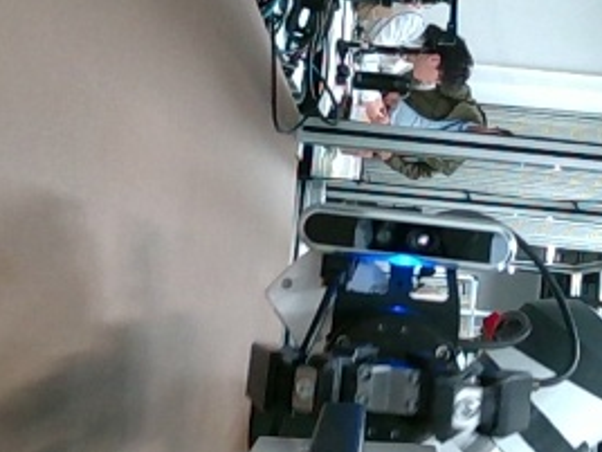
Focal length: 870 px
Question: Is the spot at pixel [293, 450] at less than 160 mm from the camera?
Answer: nope

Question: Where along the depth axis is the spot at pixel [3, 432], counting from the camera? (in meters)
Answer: I'd estimate 0.385 m.

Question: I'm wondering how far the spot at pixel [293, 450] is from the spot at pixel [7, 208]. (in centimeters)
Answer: Roughly 16.2 cm in a straight line.

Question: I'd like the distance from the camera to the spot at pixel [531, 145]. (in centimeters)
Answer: I'd say 141.4 cm.

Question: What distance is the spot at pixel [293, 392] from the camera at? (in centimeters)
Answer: The camera is 40.7 cm from the spot at pixel [293, 392].

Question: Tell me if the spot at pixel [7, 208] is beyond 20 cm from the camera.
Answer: yep

